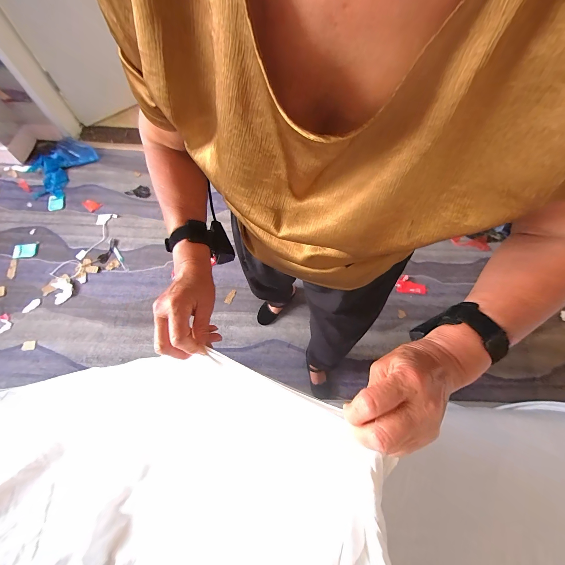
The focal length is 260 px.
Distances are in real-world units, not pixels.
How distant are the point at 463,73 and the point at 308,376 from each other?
1.125 meters

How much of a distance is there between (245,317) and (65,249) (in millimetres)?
1025

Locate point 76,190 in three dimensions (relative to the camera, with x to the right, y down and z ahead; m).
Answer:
(-1.216, -0.539, 1.498)

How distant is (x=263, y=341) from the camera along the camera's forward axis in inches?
46.89

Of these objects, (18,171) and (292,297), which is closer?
(292,297)

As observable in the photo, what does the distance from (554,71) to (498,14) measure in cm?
4.5

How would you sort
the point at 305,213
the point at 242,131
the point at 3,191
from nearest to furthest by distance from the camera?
the point at 242,131 → the point at 305,213 → the point at 3,191

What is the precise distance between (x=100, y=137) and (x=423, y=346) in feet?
7.068

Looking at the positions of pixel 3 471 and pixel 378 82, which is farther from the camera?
pixel 3 471

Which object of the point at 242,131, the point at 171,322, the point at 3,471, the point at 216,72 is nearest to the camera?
the point at 216,72

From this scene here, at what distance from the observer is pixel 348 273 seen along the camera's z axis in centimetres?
38.1

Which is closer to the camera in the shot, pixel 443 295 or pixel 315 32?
pixel 315 32

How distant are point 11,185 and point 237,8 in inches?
83.00

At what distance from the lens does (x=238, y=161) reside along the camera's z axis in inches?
8.58

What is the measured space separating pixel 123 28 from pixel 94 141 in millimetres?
1895

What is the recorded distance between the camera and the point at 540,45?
0.130 meters

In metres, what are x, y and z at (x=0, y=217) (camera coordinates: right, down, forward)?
(-1.526, -0.351, 1.367)

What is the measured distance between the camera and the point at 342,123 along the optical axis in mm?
188

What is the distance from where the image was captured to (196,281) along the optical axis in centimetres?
33.5

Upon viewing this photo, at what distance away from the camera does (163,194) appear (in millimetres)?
376

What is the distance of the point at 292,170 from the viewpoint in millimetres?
214

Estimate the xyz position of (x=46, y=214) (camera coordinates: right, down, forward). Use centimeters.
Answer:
(-129.8, -37.0, 139.6)

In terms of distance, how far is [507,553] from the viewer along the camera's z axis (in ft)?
1.727
